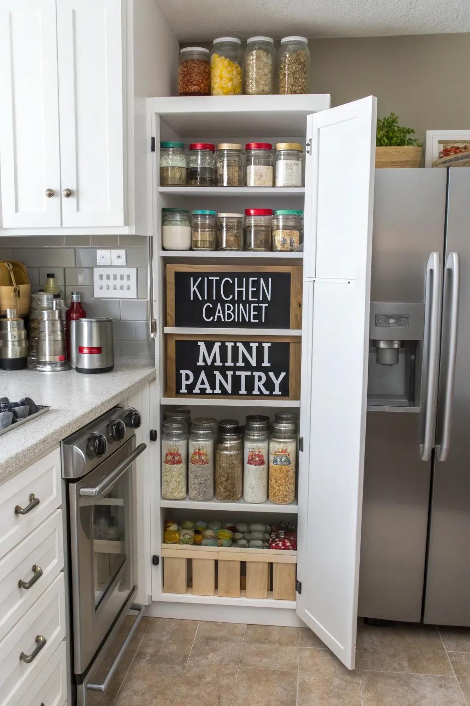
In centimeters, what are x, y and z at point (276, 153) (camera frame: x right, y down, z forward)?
(16, -76, 230)

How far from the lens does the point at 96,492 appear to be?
5.53 feet

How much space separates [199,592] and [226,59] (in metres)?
2.11

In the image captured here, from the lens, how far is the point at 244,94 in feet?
7.59

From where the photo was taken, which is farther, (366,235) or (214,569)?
(214,569)

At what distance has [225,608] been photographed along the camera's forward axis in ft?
8.09

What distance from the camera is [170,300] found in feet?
7.88

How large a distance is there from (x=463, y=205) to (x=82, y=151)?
138cm

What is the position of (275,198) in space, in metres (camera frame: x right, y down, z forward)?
(0.18, -0.67, 2.60)

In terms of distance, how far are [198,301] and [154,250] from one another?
10.4 inches

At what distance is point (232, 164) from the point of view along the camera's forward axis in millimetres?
2326

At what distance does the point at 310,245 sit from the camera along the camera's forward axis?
217 cm

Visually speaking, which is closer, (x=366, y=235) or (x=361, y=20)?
(x=366, y=235)

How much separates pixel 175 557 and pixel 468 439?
125 centimetres

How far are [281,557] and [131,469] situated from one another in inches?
27.9

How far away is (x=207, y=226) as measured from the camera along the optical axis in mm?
2344

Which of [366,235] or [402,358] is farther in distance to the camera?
[402,358]

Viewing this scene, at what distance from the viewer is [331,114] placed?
6.61ft

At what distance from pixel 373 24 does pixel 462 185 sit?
0.86 metres

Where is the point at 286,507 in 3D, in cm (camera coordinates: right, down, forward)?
(21, 61, 239)

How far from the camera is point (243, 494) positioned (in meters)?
2.47
